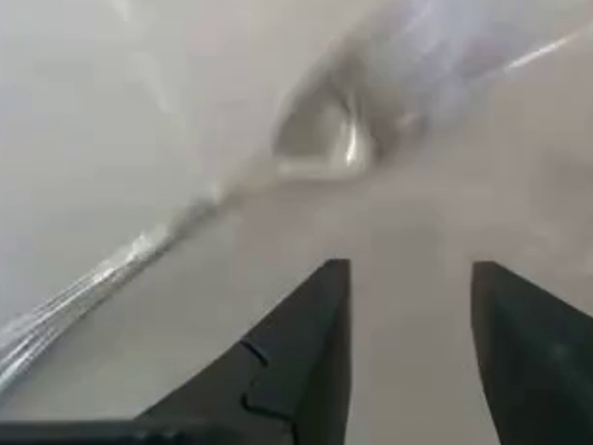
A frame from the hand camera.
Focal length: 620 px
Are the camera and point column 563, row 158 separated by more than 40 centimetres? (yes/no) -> No
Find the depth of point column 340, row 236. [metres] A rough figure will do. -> 0.15 metres
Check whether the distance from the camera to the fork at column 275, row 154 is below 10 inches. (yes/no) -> Yes
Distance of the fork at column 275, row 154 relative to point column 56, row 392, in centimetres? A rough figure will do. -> 8 centimetres
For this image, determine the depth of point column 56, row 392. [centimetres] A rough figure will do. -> 16 centimetres
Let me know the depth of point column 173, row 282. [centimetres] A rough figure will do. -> 16 centimetres
